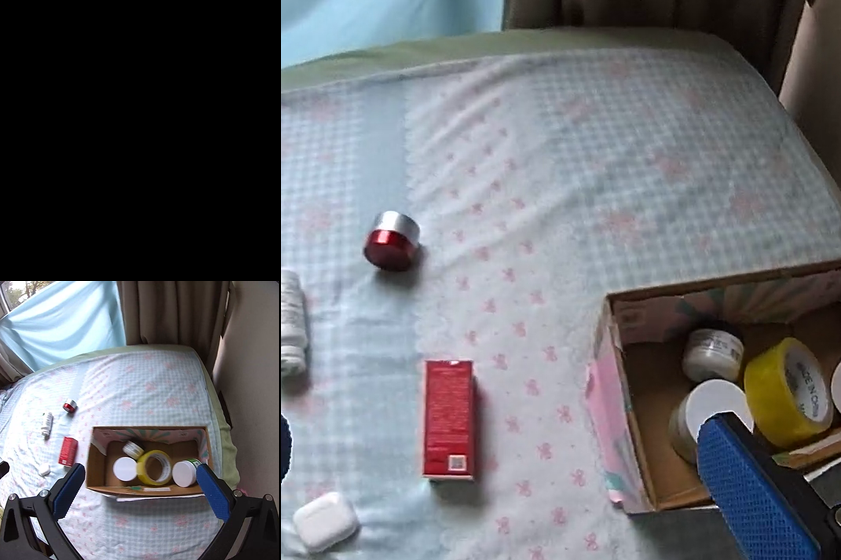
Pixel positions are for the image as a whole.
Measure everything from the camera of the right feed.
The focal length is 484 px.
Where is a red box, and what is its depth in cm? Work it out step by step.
Pixel: (447, 419)
Edges: (423, 420), (477, 420)
Apparent size = 477 − 423 = 54 px
True size ≈ 4.7 cm
Depth = focal length × true size ÷ apparent size = 484 × 4.7 ÷ 54 = 42.1 cm
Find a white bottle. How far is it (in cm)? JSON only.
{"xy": [281, 320], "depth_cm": 46.3}
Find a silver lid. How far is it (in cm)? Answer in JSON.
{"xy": [397, 223], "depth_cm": 51.2}
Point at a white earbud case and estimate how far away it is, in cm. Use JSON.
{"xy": [326, 520], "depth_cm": 38.4}
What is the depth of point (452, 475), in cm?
38.4
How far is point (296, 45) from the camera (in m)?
0.929
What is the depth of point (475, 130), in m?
0.645
